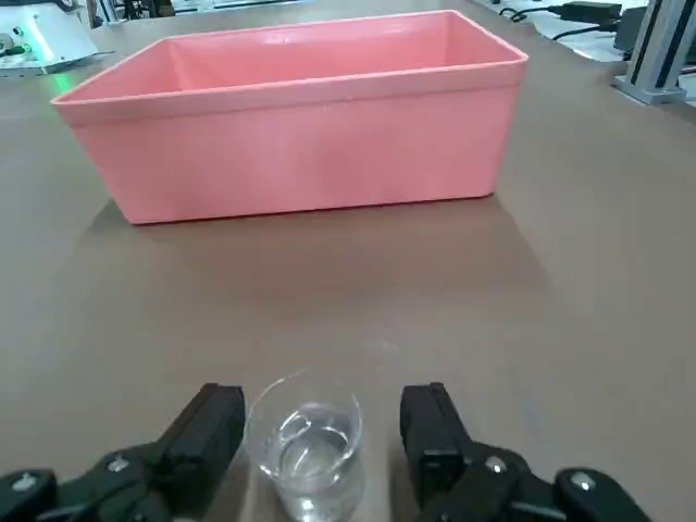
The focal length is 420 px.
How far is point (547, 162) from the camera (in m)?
0.376
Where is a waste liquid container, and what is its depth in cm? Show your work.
Position in the image: (295, 131)
Endpoints: (76, 134), (516, 99)
Span in the image = √((516 - 76)² + (134 - 99)²) = 441 px
True span ≈ 30.1 cm
Depth = focal length × true span / span in the image = 420 × 30.1 / 441 = 28.7 cm
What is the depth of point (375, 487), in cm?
16.7
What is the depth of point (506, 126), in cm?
29.5
